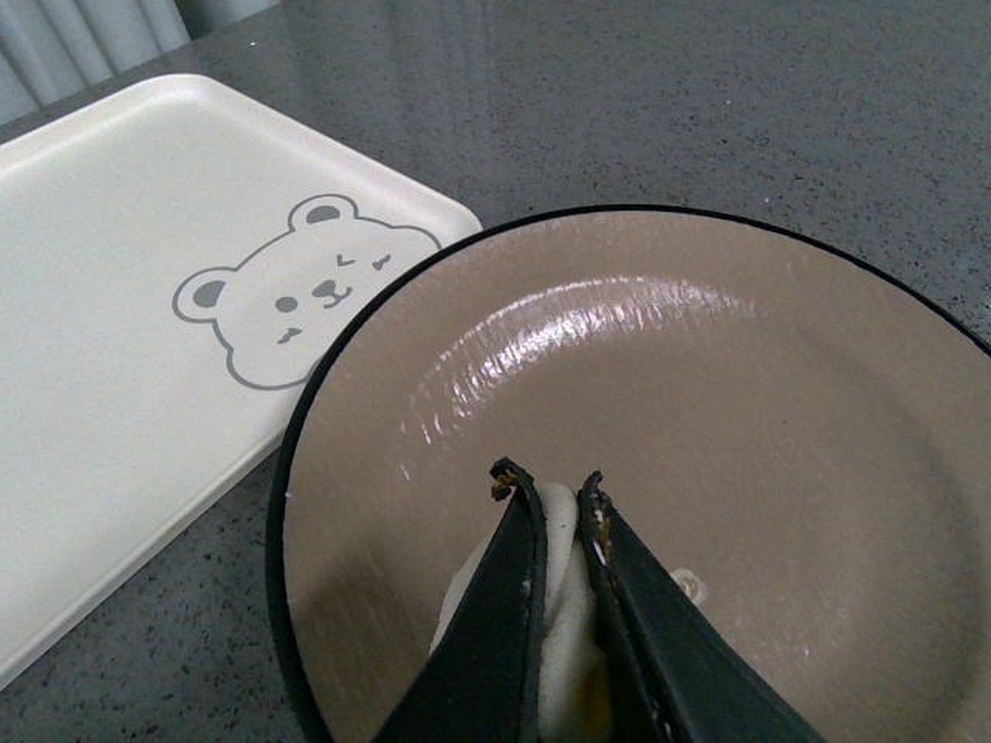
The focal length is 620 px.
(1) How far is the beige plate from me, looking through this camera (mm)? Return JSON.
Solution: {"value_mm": 198}
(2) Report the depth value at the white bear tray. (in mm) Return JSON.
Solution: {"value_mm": 302}
